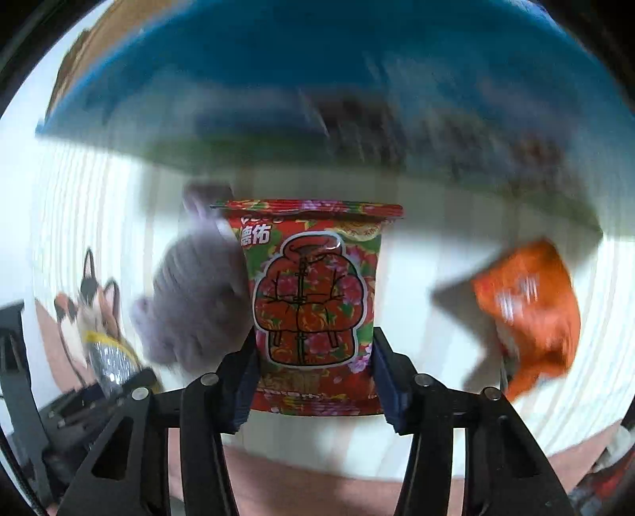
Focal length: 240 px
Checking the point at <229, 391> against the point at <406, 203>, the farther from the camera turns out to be the point at <406, 203>.
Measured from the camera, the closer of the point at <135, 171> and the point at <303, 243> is the point at <303, 243>.
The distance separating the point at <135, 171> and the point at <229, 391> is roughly 181 mm.
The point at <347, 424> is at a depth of 130 mm.
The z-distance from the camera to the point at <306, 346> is 89 mm.
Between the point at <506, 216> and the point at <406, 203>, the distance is 64 mm.
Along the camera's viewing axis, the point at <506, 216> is 107 mm out.
